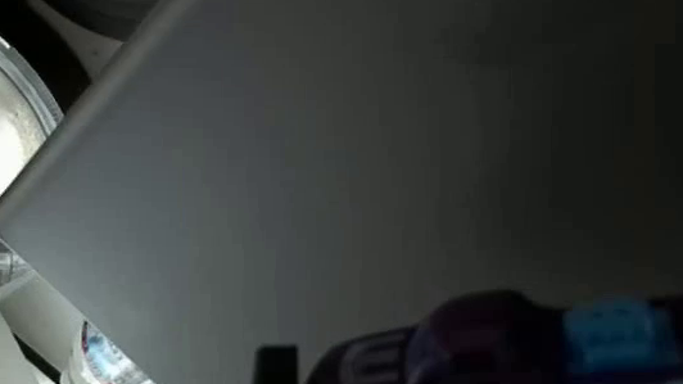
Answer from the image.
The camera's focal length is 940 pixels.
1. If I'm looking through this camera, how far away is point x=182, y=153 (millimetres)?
Roughly 225 millimetres
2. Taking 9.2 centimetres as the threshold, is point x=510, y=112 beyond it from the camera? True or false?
True
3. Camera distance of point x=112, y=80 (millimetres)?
Roughly 224 millimetres
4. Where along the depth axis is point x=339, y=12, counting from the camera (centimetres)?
Roughly 19.5 centimetres
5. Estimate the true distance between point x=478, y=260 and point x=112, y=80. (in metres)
Roughly 0.095 metres
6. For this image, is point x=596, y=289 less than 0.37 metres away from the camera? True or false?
True
